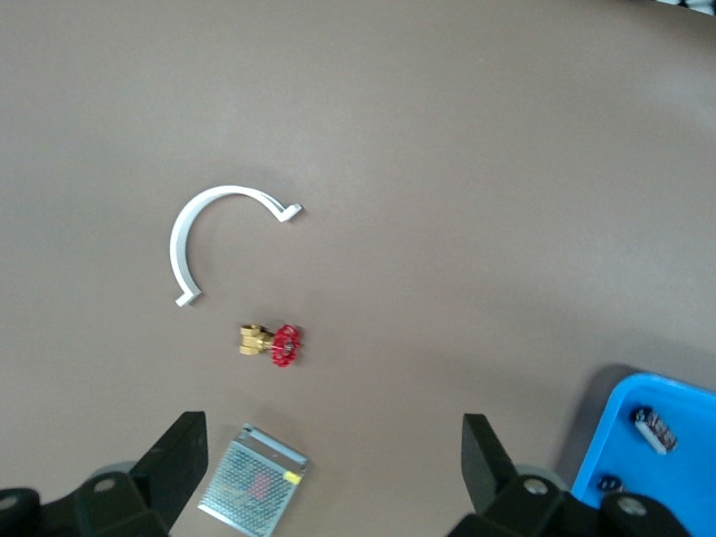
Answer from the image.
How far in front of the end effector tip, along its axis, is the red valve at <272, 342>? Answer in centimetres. The red valve at <272, 342>: 37.4 cm.
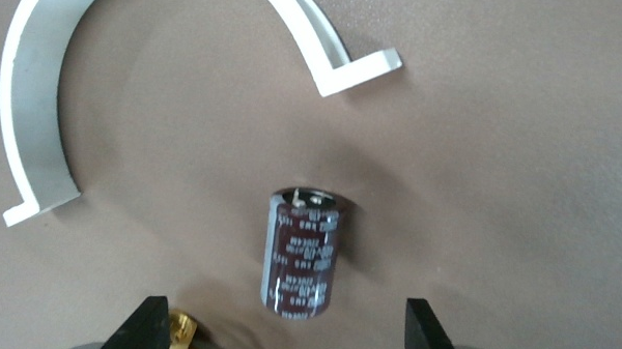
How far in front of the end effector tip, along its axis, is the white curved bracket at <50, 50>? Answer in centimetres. The white curved bracket at <50, 50>: 2.9 cm.
